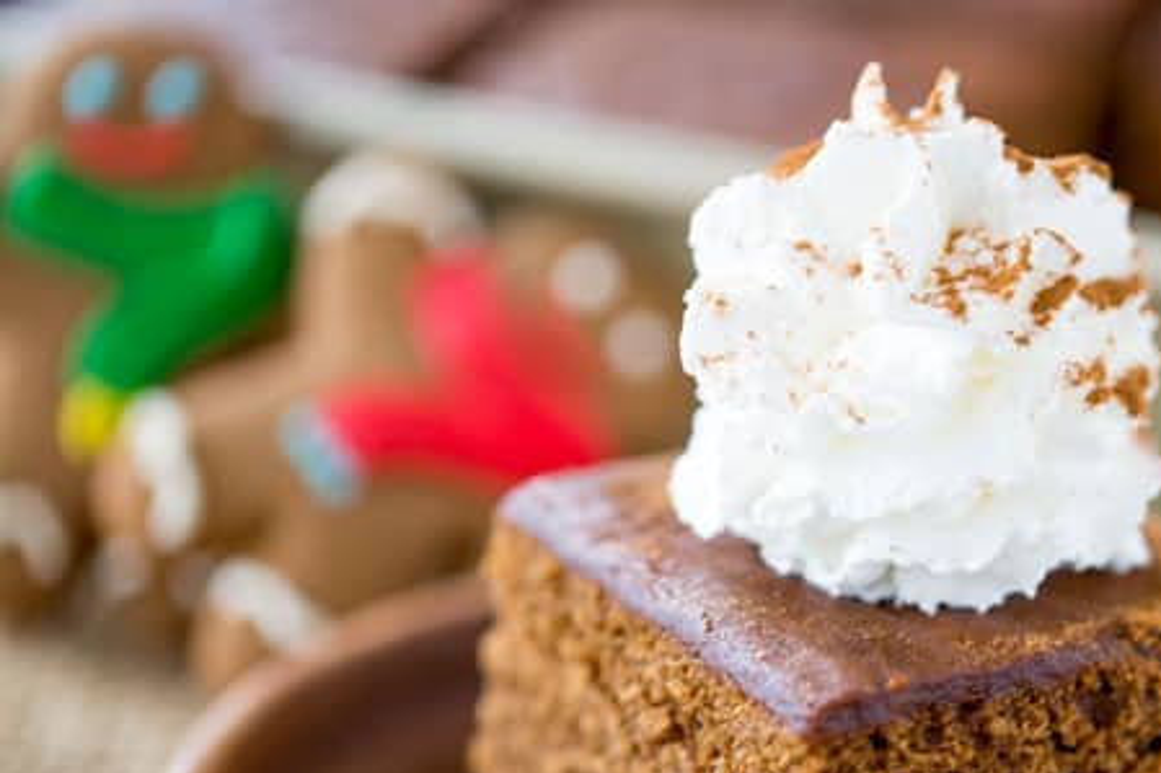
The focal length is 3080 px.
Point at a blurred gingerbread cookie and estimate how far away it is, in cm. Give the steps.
Position in the image: (363, 420)
Opposite edges: (161, 575), (606, 244)
Size in the image = √((606 - 161)² + (575 - 244)²) = 555 px
Actual size ≈ 6.5 cm
Depth = focal length · actual size / size in the image = 3080 · 6.5 / 555 = 36.1 cm
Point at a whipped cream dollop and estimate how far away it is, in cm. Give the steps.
Position in the image: (921, 360)
Opposite edges: (823, 143), (1025, 593)
Size in the image = √((1025 - 823)² + (593 - 143)²) = 493 px
Actual size ≈ 4.3 cm
Depth = focal length · actual size / size in the image = 3080 · 4.3 / 493 = 26.9 cm
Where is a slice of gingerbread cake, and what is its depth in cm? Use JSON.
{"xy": [901, 670], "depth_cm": 25.3}
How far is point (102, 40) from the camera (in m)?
0.376
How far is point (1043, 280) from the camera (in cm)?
26.7
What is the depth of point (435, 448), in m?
0.358
